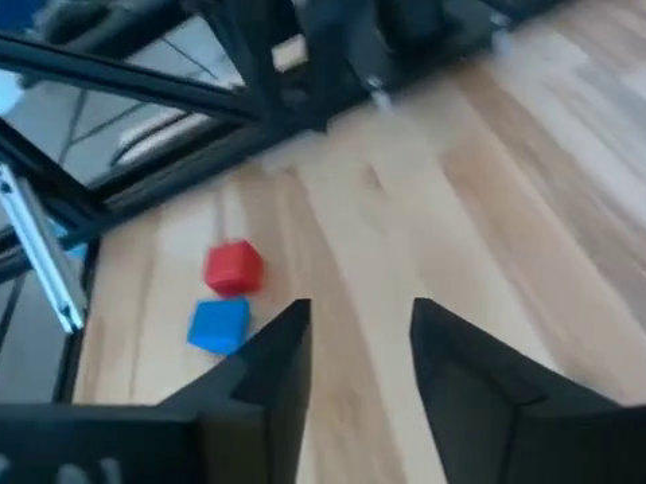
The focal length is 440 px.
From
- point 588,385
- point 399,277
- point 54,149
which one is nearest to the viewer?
point 588,385

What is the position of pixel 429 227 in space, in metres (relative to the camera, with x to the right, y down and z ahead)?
(0.069, -0.009, 0.282)

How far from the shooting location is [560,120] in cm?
28.7

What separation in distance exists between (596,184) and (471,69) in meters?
0.153

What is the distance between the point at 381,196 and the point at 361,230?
0.031 m

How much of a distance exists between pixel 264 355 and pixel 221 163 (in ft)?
1.188

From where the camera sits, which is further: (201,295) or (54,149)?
(54,149)

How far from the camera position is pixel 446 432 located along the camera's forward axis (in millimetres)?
83

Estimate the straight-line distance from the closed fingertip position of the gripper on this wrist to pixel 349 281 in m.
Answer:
0.176

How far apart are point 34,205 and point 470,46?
39.1cm

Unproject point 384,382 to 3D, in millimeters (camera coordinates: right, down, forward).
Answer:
(33, 77, 237)

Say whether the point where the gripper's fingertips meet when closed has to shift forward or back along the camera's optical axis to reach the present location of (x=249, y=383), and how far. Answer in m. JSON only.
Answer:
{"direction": "back", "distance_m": 0.045}

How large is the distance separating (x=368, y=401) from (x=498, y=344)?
17.1cm

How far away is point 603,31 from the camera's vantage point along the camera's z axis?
1.036 feet

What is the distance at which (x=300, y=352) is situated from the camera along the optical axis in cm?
8.2

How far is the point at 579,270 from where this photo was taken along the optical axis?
227 mm

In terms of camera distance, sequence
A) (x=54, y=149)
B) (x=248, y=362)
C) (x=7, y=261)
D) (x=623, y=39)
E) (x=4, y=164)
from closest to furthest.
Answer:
(x=248, y=362), (x=623, y=39), (x=4, y=164), (x=54, y=149), (x=7, y=261)

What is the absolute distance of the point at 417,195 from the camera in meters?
0.302

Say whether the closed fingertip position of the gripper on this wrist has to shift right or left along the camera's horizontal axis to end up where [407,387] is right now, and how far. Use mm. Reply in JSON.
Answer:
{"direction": "right", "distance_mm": 34}

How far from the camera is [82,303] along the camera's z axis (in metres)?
0.380

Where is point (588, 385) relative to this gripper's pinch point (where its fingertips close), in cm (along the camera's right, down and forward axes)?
(11.0, 4.6, 8.8)

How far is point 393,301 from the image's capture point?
0.263m

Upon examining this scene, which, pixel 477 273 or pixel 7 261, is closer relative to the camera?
pixel 477 273

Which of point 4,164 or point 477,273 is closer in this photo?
point 477,273

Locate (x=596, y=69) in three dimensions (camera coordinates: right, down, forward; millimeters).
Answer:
(188, -119, 298)

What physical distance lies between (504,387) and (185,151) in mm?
422

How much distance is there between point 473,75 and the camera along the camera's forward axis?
0.347 meters
